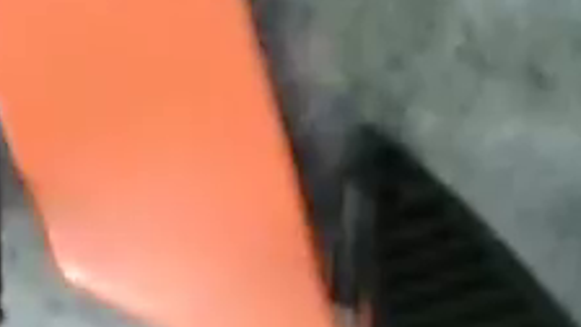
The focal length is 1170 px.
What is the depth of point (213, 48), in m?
0.107
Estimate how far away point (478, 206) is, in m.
0.123
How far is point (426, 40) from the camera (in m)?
0.116
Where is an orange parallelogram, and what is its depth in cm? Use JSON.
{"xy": [112, 32], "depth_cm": 10.8}
